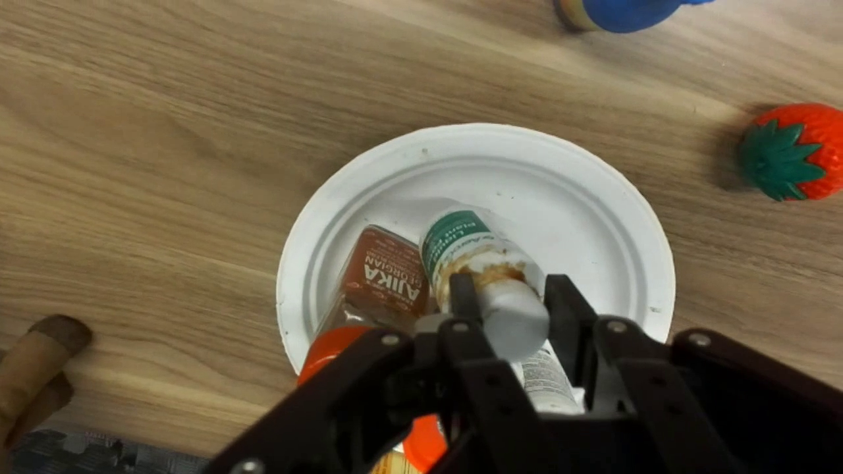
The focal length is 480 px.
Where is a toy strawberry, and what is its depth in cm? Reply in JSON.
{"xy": [791, 145], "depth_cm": 20.5}
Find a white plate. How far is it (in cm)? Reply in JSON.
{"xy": [510, 170], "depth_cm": 24.0}
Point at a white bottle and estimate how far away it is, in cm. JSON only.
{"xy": [463, 247], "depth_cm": 18.9}
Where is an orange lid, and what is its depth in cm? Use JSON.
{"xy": [425, 446], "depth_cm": 26.3}
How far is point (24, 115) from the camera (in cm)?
24.9
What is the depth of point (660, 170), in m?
0.248
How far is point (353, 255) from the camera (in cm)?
23.3
